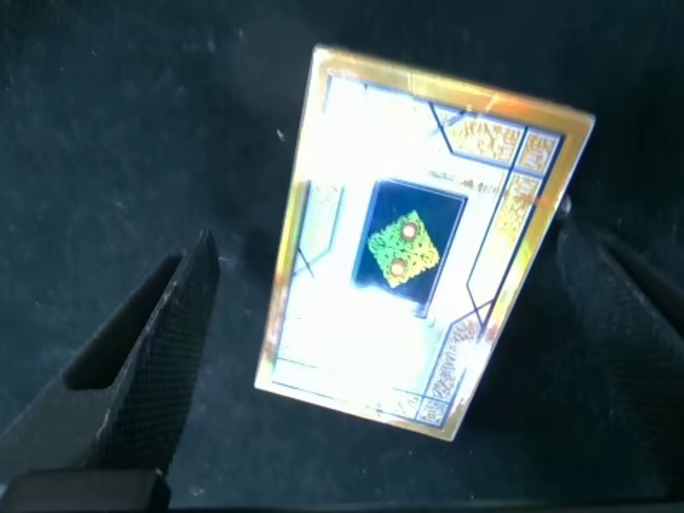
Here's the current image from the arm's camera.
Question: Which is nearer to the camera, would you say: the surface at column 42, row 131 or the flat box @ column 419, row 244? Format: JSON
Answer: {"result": "flat box @ column 419, row 244"}

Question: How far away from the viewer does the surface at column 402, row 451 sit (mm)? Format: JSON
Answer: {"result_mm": 159}

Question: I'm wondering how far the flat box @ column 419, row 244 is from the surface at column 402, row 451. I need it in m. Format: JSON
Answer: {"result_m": 0.085}

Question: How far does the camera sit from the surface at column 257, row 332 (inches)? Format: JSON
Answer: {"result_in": 5.9}

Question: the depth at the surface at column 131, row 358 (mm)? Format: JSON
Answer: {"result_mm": 80}

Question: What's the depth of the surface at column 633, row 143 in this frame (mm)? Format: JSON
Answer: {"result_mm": 111}

